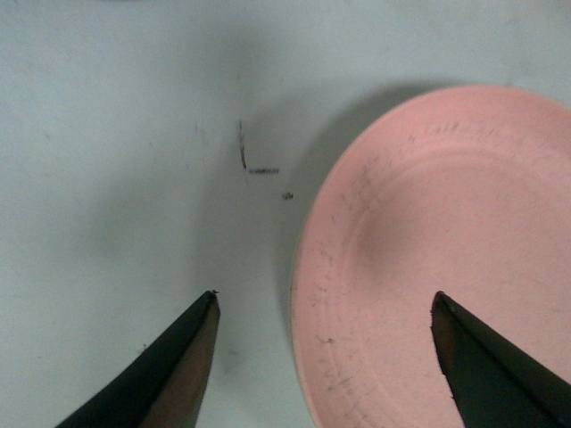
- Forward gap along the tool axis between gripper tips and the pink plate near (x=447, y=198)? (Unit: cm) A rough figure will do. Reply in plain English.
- For the fingertips to be even with the pink plate, the arm must advance 10cm.
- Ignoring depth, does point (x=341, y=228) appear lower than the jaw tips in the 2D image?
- No.
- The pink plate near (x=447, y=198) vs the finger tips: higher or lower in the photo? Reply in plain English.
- In the photo, the pink plate near (x=447, y=198) appears higher than the finger tips.
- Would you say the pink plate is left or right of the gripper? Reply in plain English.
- The side of the gripper that the pink plate is on is the right.
